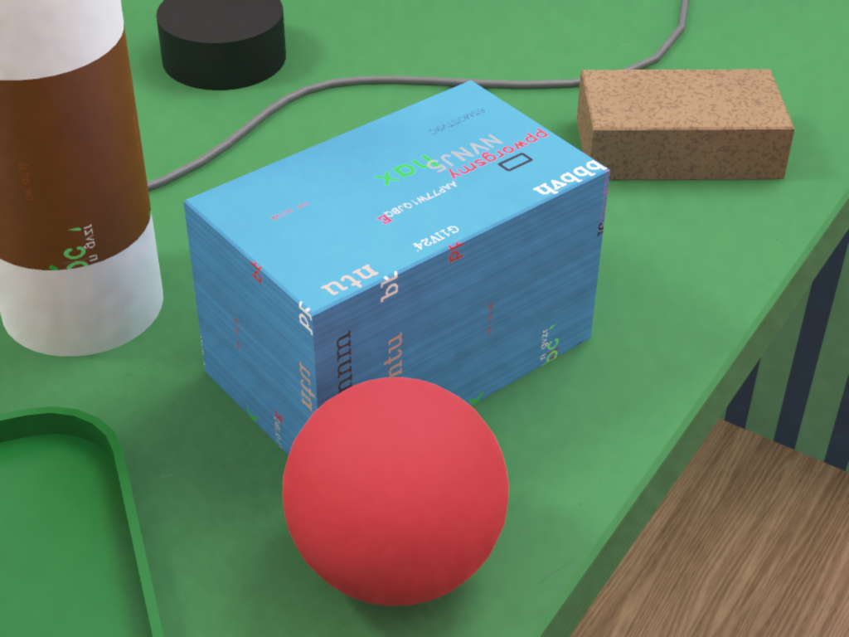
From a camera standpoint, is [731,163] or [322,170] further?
[731,163]

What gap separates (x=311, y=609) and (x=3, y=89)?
0.186 m

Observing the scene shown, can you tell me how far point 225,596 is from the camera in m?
0.426

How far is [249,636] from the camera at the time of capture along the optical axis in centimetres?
41.5

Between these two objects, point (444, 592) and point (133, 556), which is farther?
point (133, 556)

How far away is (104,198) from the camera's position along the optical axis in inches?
18.54

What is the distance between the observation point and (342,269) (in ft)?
1.393

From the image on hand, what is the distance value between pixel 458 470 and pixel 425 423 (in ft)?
0.053

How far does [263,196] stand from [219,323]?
48 mm

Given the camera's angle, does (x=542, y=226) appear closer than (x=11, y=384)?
Yes

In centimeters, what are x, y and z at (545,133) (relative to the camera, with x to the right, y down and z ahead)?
(4.2, -6.3, 48.2)

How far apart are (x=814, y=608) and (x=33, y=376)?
90.9 cm

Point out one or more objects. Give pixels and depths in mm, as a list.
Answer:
- ball [395,492]: 381 mm

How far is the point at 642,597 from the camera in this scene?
124.0 cm

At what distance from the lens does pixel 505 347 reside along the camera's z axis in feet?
1.585

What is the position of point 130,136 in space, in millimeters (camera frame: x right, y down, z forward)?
(-99, -61, 472)

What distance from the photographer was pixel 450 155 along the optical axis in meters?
0.471

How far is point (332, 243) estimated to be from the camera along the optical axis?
43.4 cm
